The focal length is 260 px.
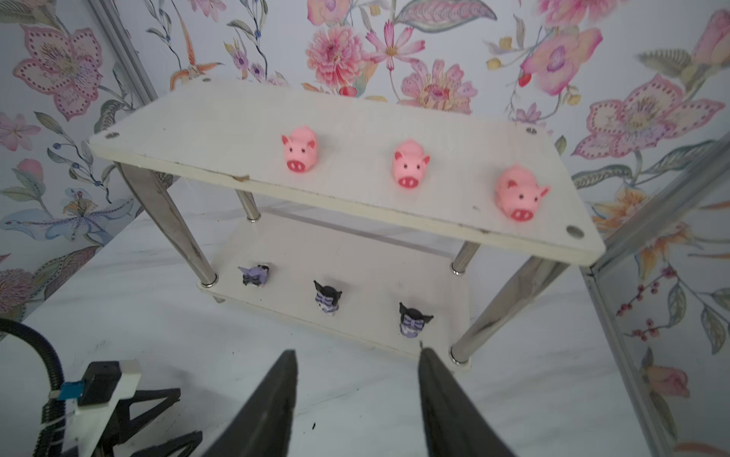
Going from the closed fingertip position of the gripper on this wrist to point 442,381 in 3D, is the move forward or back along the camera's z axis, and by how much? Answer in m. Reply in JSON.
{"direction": "back", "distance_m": 0.020}

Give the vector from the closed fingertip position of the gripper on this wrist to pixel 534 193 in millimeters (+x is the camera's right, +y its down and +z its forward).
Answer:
(141, -67, 106)

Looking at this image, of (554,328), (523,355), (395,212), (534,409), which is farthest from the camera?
(554,328)

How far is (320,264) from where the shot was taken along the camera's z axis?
514 mm

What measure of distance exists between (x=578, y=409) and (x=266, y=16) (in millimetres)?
863

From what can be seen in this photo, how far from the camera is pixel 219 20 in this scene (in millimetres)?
522

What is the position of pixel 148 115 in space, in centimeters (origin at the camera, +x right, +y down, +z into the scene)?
(-25.4, -11.5, 31.3)

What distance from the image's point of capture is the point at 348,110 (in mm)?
341

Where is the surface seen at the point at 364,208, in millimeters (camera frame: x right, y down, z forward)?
(7, -6, 224)

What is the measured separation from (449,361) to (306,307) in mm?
250

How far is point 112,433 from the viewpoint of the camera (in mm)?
303

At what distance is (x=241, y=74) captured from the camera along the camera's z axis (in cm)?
58.8

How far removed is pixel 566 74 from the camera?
0.44m

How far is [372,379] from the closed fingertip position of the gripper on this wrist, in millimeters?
411

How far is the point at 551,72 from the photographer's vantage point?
1.445 ft

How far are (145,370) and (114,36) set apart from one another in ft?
2.16

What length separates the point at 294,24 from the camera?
0.49 meters

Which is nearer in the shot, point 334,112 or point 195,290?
point 334,112

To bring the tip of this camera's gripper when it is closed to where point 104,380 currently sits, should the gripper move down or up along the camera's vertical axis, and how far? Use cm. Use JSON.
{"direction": "down", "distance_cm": 11.6}

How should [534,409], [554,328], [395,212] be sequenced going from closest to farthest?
1. [395,212]
2. [534,409]
3. [554,328]

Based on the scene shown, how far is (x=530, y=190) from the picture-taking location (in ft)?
0.66

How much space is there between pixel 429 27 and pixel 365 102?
0.704 feet

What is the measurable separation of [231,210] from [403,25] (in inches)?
22.51

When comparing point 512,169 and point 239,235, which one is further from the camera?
point 239,235

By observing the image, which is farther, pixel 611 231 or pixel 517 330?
pixel 611 231

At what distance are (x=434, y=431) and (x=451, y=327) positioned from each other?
15.99 inches

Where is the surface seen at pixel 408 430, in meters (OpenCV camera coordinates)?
(0.084, 0.315, 0.399)
